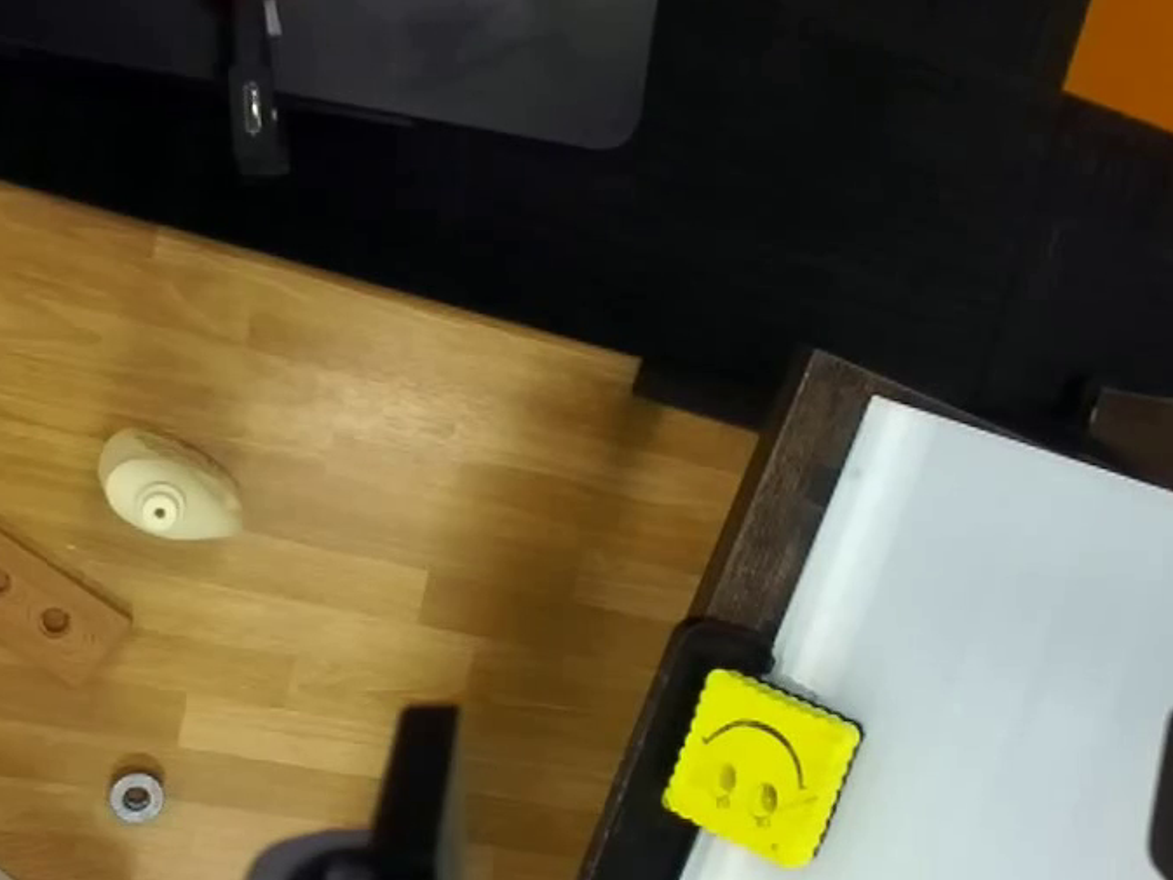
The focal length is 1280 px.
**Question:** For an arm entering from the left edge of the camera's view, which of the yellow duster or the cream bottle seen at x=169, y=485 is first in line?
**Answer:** The cream bottle

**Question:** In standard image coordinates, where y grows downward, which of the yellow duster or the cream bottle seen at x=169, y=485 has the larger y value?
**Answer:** The yellow duster

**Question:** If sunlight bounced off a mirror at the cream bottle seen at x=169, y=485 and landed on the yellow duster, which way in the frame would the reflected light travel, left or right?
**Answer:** Right

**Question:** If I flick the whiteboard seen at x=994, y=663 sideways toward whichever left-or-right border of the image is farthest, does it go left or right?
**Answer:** Left

